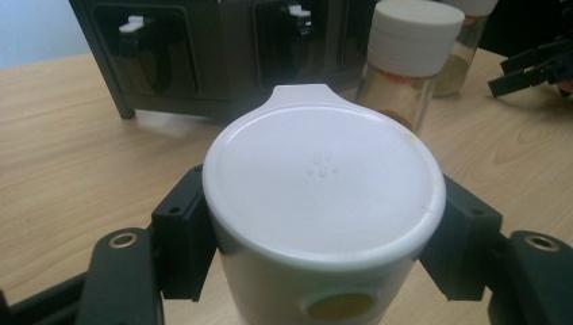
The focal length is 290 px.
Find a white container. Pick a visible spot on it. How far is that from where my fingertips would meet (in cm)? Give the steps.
Where the fingertips would meet: at (311, 182), depth ≈ 11.4 cm
White container: at (325, 190), depth ≈ 6.4 cm
Forward = object depth - fingertip depth = 6.4 - 11.4 = -5.0 cm
Right of the fingertips ≈ -0.1 cm
Down from the fingertips ≈ -0.1 cm
Straight-line distance = √(forward² + right² + down²) = √((-5.0)² + (-0.1)² + (-0.1)²) = 5.0 cm
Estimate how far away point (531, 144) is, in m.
0.317
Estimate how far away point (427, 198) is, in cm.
6.4
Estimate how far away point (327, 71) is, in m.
0.337
